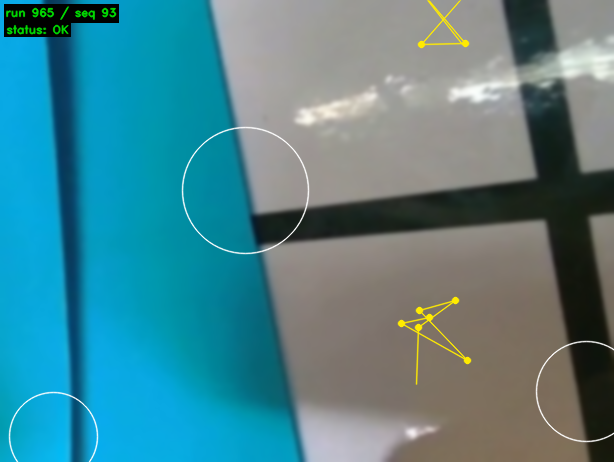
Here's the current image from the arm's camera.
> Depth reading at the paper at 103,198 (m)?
About 0.105 m
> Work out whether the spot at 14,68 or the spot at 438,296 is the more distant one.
The spot at 14,68
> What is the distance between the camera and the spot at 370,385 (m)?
About 0.090 m
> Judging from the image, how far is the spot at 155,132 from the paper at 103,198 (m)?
About 0.016 m
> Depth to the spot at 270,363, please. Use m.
About 0.098 m
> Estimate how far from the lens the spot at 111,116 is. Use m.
About 0.100 m
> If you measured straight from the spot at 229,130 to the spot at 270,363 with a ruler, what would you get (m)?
About 0.032 m
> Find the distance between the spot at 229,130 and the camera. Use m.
About 0.089 m
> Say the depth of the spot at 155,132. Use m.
About 0.096 m
